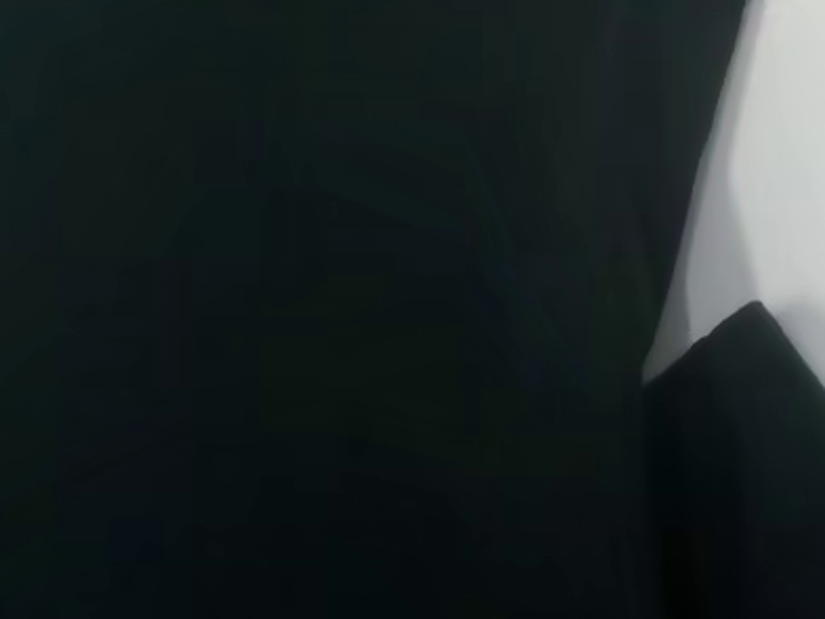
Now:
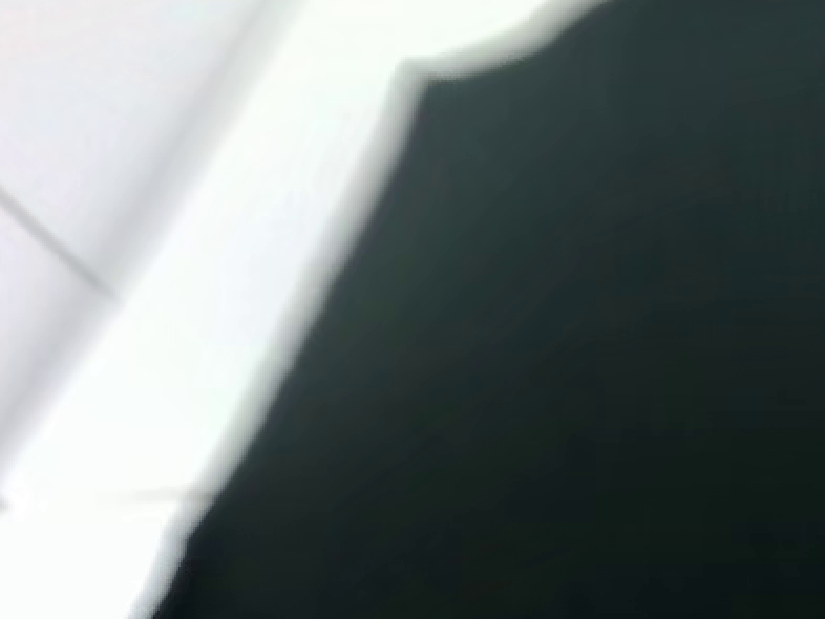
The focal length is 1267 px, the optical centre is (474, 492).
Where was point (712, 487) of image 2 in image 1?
[32, 342]
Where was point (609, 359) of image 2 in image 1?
out of view
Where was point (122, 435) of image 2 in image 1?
out of view
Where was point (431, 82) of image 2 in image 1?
out of view
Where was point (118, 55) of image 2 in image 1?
out of view
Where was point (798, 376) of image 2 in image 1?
[91, 196]
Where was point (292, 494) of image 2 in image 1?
out of view
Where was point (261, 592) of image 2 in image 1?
out of view
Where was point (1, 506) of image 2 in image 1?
out of view
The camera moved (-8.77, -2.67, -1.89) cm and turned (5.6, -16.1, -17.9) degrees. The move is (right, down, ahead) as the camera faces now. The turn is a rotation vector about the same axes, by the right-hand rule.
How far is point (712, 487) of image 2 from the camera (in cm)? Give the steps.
Match in image 1: (32, 342)
Lens distortion: small
Corrected for the turn = (32, 342) rotated by (-5.6, 16.1, 17.9) degrees = (446, 402)
Disparity in x = 446 - 712 = -266 px
Pixels from centre = 446 - 474 = -28 px
Depth = (focal length · move right - pixels from centre · move ahead) / disparity = (1267 · (-8.77) - (-28) · (-1.89)) / (-266) = (-11111.59 - 52.92) / (-266) = -11164.51 / (-266) = 42.0 cm
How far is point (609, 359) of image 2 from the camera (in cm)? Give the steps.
Match in image 1: out of view, so can't triangulate
Estimated depth ≈ 50.3 cm
